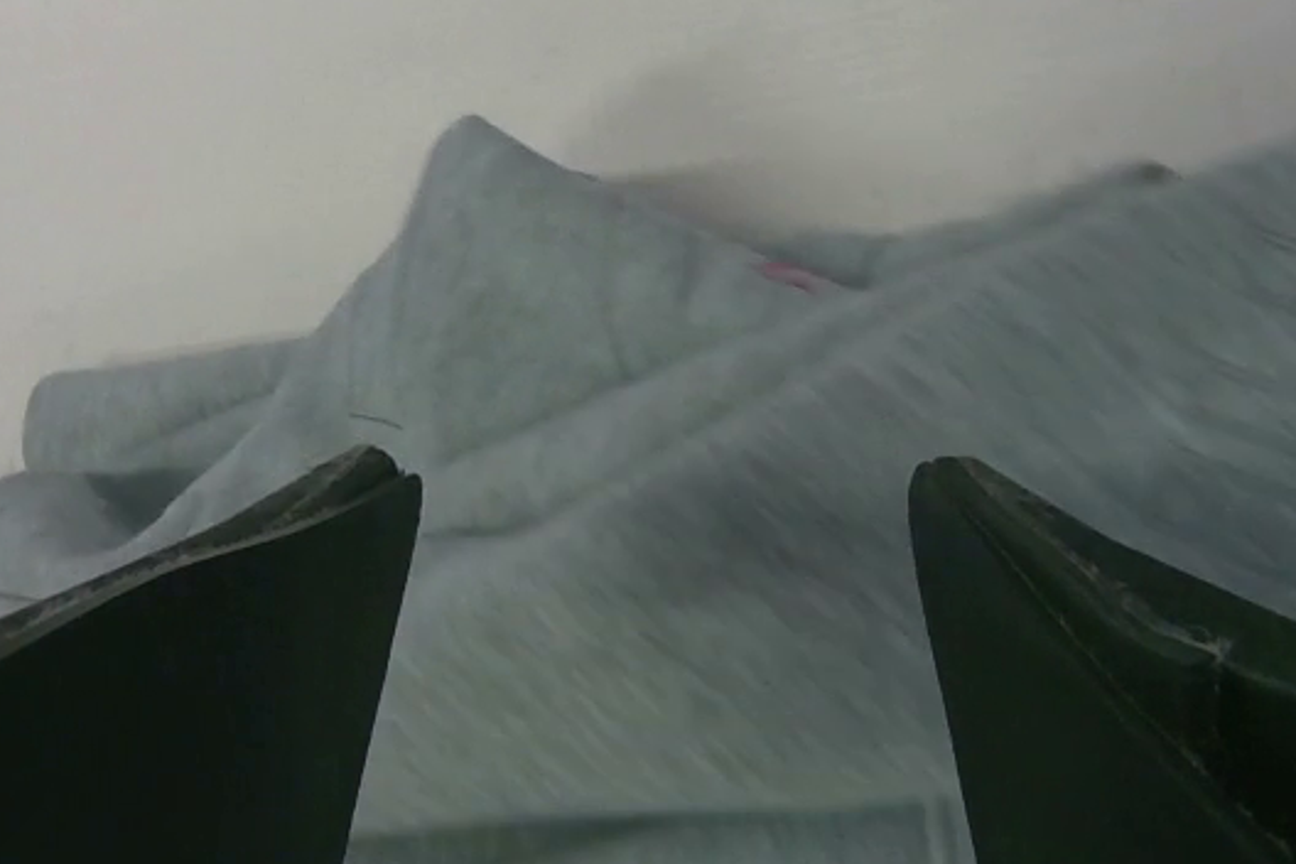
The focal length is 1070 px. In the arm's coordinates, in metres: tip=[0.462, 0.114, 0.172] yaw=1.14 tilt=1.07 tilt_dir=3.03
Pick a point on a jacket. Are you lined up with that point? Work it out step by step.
Jacket: at (1022, 369)
Spot straight below the gripper: (896, 466)
Error right in the picture ≈ 0.027 m
Error up in the picture ≈ 0.021 m
Picture right, in the arm's axes = (cos(yaw), sin(yaw)) = (cos(1.14), sin(1.14)) = (0.418, 0.909)
Picture up, in the arm's axes = (-sin(yaw), cos(yaw)) = (-0.909, 0.418)
Move = error right · picture right + error up · picture up = 0.027 · (0.418, 0.909) + 0.021 · (-0.909, 0.418) = (-0.008, 0.033) m
Target = tip + move = (0.462, 0.114) + (-0.008, 0.033) = (0.454, 0.147) m
Length of the move = √((-0.008)² + 0.033²) = 0.034 m
Lined up (within 0.02 m)? 0.034 ≥ 0.02, so no
